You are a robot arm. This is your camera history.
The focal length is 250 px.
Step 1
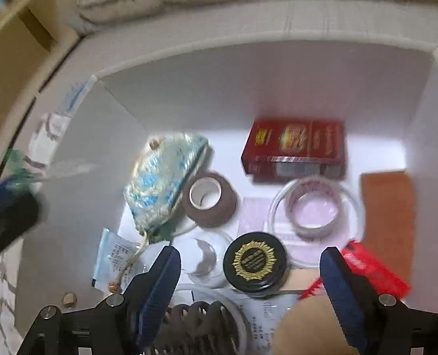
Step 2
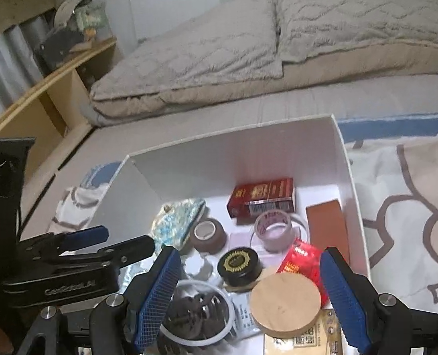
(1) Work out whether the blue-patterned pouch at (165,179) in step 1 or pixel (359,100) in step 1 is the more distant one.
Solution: the blue-patterned pouch at (165,179) in step 1
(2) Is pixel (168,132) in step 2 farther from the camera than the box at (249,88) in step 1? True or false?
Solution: true
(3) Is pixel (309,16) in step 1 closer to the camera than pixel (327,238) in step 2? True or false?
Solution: false
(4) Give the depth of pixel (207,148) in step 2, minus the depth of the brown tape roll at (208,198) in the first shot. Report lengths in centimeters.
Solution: 11.6cm
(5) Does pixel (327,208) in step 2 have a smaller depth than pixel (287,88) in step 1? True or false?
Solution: false
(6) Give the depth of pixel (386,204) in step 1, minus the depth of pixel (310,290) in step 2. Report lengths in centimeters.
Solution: -4.1cm
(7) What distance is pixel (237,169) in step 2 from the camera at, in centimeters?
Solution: around 34.6cm
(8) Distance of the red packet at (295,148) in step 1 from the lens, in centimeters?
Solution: around 19.9cm
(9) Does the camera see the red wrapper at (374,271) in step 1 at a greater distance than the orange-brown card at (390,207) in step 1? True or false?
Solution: false
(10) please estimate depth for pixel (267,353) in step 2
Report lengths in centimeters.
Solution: around 17.7cm
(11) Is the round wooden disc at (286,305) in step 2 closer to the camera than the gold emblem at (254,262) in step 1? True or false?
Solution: false
